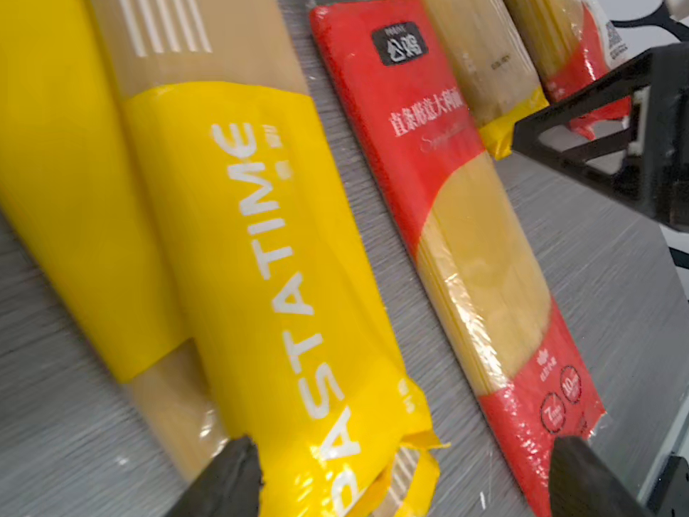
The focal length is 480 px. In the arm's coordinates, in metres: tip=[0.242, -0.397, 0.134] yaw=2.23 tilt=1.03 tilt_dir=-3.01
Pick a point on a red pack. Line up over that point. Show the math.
Red pack: at (433, 166)
Where the gripper would land: (189, 436)
Offset right in the picture ~ 0.108 m
Offset up in the picture ~ 0.126 m
Picture right, in the arm's axes = (cos(yaw), sin(yaw)) = (cos(2.23), sin(2.23)) = (-0.612, 0.790)
Picture up, in the arm's axes = (-sin(yaw), cos(yaw)) = (-0.790, -0.612)
Move = offset right * picture right + offset up * picture up = 0.108 * (-0.612, 0.790) + 0.126 * (-0.790, -0.612) = (-0.166, 0.008) m
Goal = tip + move = (0.242, -0.397) + (-0.166, 0.008) = (0.076, -0.389) m
Length of the move = sqrt((-0.166)**2 + 0.008**2) = 0.166 m
Lined up before moving (within 0.02 m)? 0.166 >= 0.02, so no
